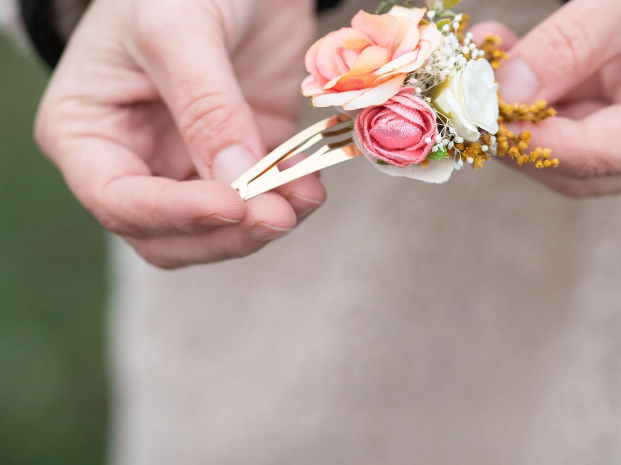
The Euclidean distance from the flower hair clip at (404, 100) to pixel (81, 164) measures 105 millimetres.
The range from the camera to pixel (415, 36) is 334 millimetres.
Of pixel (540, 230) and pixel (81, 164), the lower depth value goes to pixel (81, 164).
